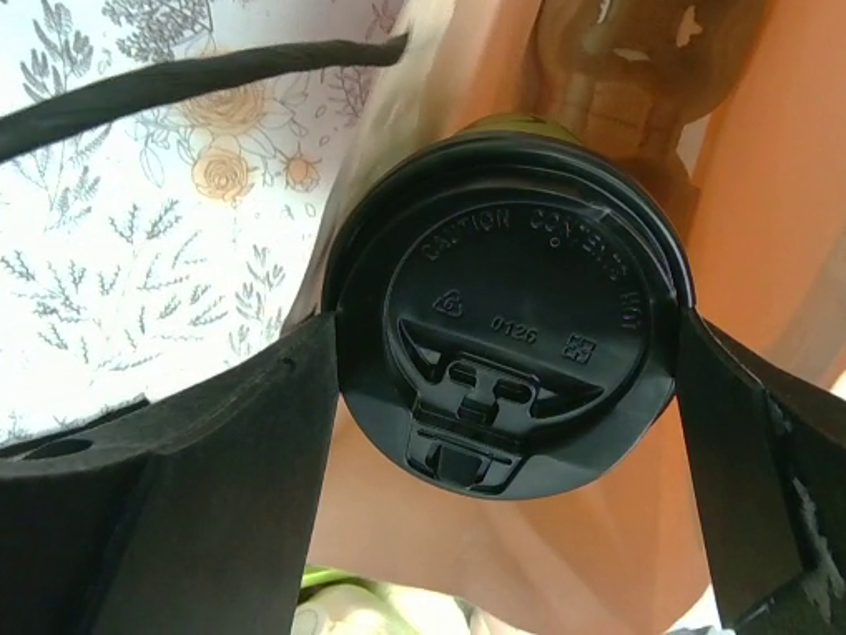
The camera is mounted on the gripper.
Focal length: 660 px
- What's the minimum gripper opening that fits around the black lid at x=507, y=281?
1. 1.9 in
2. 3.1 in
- 2
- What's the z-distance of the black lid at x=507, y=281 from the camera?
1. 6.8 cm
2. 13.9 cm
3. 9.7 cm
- 2
